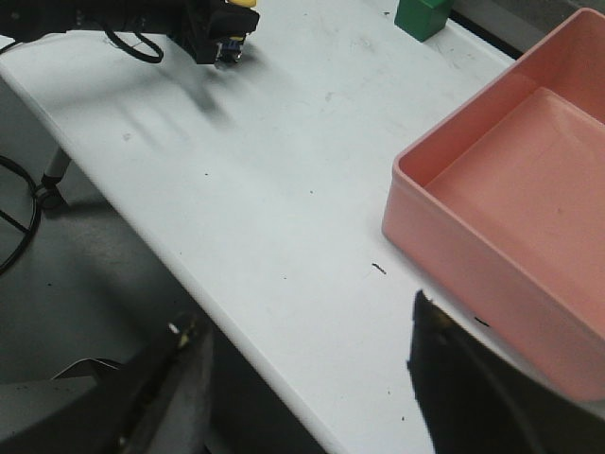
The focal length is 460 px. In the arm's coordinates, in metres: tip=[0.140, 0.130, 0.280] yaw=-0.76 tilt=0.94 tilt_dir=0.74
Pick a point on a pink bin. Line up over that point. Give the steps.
Pink bin: pixel (496, 202)
Where the gripper would land: below the picture
Error right in the picture ≈ 0.211 m
Error up in the picture ≈ 0.225 m
Picture right, in the arm's axes = (cos(yaw), sin(yaw)) = (cos(-0.76), sin(-0.76)) = (0.725, -0.689)
Picture up, in the arm's axes = (-sin(yaw), cos(yaw)) = (0.689, 0.725)
Move = error right × picture right + error up × picture up = 0.211 × (0.725, -0.689) + 0.225 × (0.689, 0.725) = (0.308, 0.018) m
Goal = tip + move = (0.140, 0.130) + (0.308, 0.018) = (0.448, 0.148) m
Distance to move = √(0.308² + 0.018²) = 0.309 m
Lined up before moving (within 0.02 m)? 0.309 ≥ 0.02, so no
